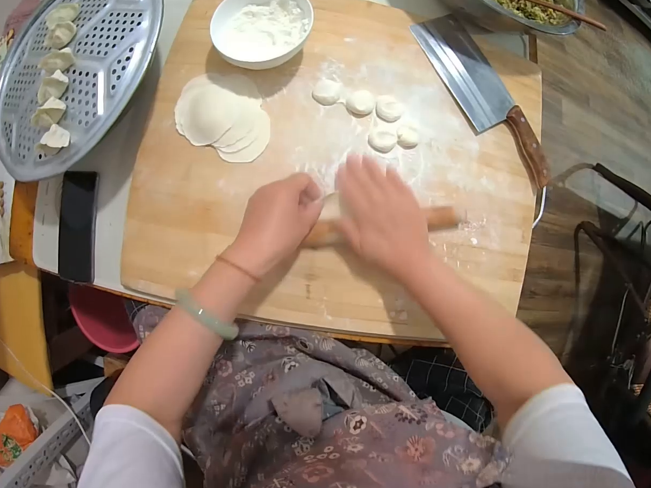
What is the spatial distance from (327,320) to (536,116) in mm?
459

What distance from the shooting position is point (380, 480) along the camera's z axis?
0.176 metres

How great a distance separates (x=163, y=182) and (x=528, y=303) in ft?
3.957

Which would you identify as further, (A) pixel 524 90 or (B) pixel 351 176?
(A) pixel 524 90

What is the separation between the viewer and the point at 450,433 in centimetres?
21.5

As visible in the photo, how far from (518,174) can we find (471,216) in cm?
11.0

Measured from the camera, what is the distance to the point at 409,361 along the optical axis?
466mm

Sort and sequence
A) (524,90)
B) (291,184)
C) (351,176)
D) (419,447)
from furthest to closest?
1. (524,90)
2. (351,176)
3. (291,184)
4. (419,447)

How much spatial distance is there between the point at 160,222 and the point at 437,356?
1.421ft

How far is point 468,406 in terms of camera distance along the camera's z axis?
41.5cm

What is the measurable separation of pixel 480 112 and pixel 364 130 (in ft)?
0.592

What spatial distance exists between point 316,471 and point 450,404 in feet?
0.965

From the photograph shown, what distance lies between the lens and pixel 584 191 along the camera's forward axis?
3.371ft

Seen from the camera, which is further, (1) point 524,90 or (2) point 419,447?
(1) point 524,90

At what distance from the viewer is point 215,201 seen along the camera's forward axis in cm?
40.3

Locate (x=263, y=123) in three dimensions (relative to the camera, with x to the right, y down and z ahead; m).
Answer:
(-0.082, -0.151, 0.395)

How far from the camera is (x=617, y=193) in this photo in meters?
1.076

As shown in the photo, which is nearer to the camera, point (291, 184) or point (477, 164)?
point (291, 184)

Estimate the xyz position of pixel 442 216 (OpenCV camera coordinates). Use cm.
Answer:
(14.8, -3.5, 40.1)

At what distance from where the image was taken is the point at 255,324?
1.405 ft

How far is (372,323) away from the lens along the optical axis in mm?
430

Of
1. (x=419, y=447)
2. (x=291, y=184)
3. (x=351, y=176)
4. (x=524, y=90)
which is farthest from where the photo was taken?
(x=524, y=90)

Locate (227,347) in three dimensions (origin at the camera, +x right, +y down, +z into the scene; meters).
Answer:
(-0.139, 0.144, 0.435)
